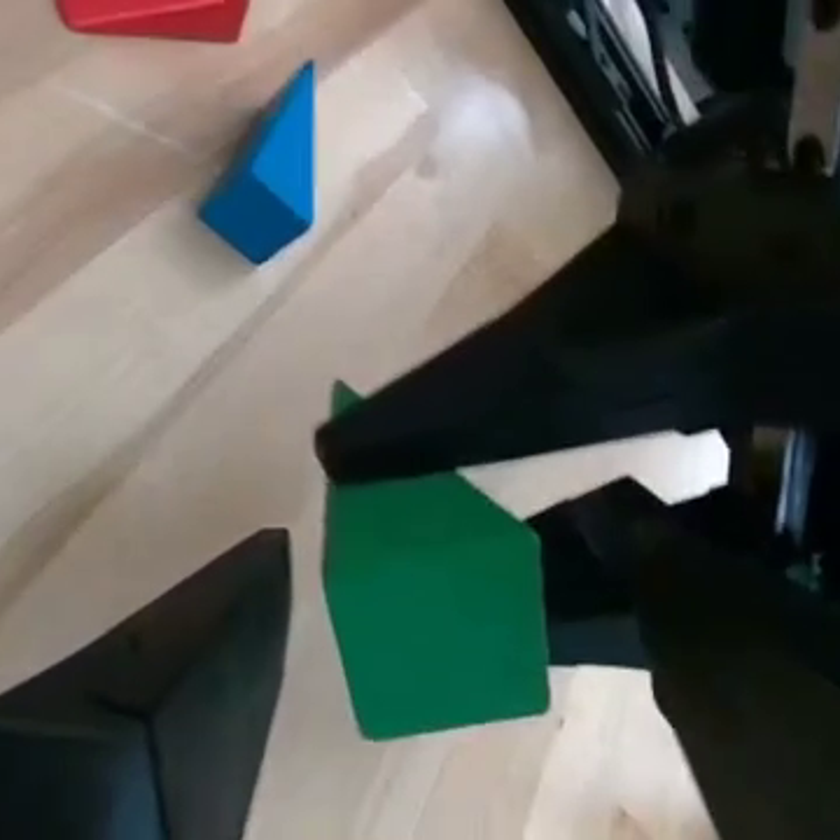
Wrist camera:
Question: When the gripper slides sideways to push the blue block at pixel (262, 201), which side of the gripper trails, left or right, from the camera's view?
Answer: Right

Question: If the green block at pixel (432, 584) tows the blue block at pixel (262, 201) behind it, which way is the pair heading in the image, right or left?
Answer: Right

Question: If you pan a magnifier upward starting at the photo's bottom edge, which of the blue block at pixel (262, 201) or the green block at pixel (432, 584) does it pass over first?
Answer: The green block

Question: Should the photographer's focus distance for the green block at pixel (432, 584) be set nearer or farther compared with that for the blue block at pixel (262, 201)?
Answer: Nearer

Question: If you convert top-origin pixel y to y-up coordinates using y' = height - y, which has the larger y', the blue block at pixel (262, 201) or the green block at pixel (432, 584)?
Answer: The blue block

